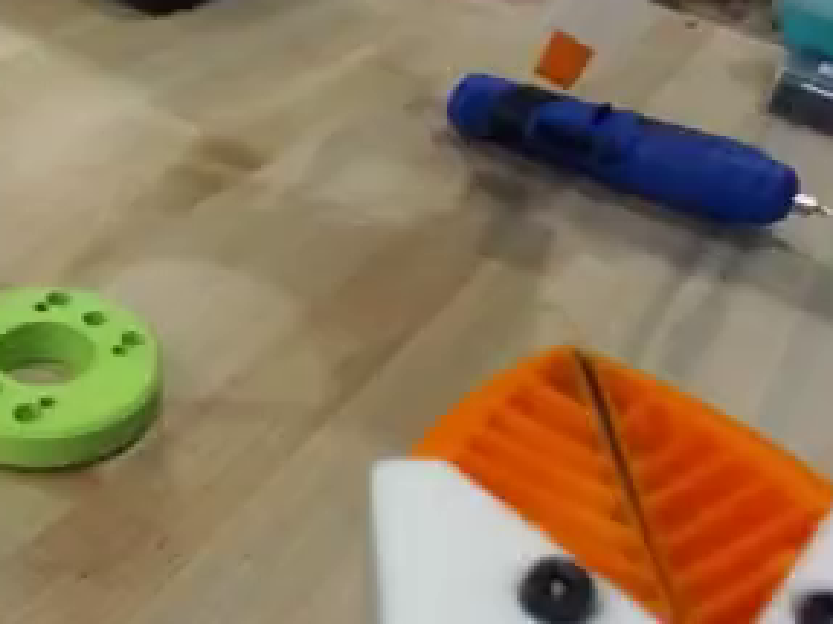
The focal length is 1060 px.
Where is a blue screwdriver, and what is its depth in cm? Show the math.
Location: (709, 175)
Edge pixels: (450, 96), (830, 213)
Apparent size = √((830 − 450)² + (213 − 96)²) = 398 px
True size ≈ 23.5 cm
Depth = focal length × true size / apparent size = 1060 × 23.5 / 398 = 62.6 cm
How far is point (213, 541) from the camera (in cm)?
36.6
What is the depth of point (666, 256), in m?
0.577
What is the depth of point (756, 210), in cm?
59.1
